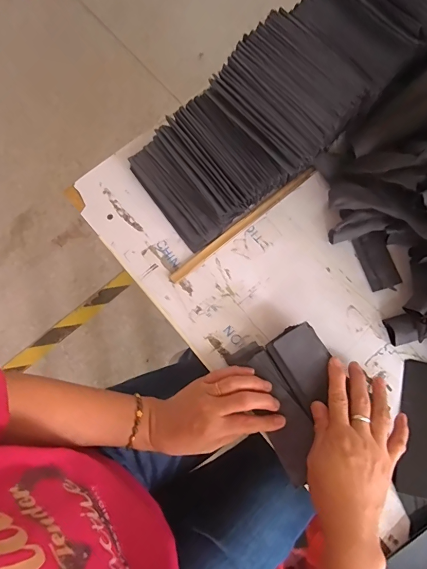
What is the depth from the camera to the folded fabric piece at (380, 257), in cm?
47.5
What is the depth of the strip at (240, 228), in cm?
49.0
